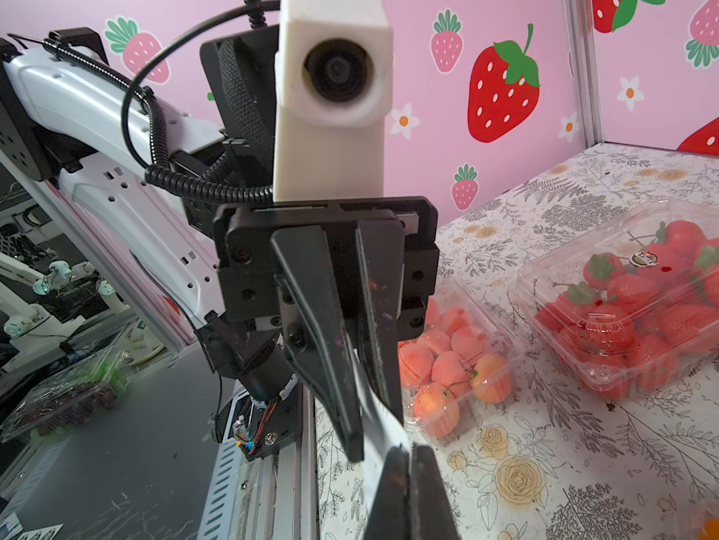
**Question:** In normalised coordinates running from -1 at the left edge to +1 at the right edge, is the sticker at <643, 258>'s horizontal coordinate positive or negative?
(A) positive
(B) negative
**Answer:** (A) positive

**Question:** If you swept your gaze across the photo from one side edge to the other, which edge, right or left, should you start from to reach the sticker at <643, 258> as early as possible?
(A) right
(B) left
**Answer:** (A) right

